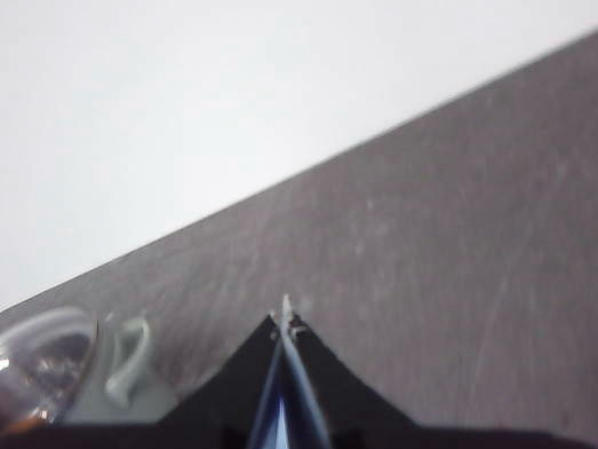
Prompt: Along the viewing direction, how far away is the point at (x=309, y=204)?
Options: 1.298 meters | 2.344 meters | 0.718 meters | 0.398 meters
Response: 0.718 meters

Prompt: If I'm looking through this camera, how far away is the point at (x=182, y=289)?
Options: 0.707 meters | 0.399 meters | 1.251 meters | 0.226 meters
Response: 0.707 meters

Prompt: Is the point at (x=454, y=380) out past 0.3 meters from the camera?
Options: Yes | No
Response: Yes

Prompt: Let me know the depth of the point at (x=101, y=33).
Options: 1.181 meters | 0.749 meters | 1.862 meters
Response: 0.749 meters

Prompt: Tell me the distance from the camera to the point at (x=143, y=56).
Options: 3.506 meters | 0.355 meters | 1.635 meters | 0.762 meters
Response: 0.762 meters

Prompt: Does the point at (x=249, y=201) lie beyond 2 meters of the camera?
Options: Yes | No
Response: No

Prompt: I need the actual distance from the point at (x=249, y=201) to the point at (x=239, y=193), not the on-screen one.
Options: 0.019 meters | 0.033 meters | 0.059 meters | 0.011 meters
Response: 0.033 meters

